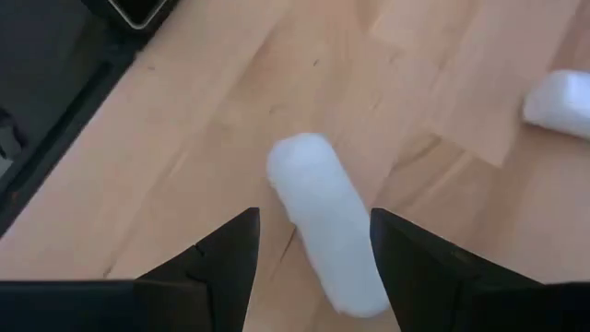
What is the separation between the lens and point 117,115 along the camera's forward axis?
0.158 m

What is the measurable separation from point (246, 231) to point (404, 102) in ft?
0.366

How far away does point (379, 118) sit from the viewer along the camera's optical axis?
15.2cm

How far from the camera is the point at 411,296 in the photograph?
3.15 inches

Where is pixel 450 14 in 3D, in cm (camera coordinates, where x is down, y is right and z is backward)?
(-8.4, 8.7, -16.1)

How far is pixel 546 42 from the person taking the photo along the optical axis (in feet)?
0.514

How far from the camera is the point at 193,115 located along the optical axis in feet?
0.513

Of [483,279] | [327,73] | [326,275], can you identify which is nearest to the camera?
[483,279]

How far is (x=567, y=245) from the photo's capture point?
0.138m

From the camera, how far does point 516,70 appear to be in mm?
154

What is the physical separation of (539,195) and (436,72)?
0.078 meters

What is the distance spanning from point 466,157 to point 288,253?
10.0 cm

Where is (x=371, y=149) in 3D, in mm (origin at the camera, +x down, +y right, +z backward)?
(-9, 40, -150)

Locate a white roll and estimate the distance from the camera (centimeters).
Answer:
(327, 221), 13.7 centimeters

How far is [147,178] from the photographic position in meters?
0.152

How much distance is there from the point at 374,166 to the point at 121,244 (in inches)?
5.16

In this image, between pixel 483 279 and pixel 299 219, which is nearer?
pixel 483 279

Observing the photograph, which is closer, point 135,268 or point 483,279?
point 483,279
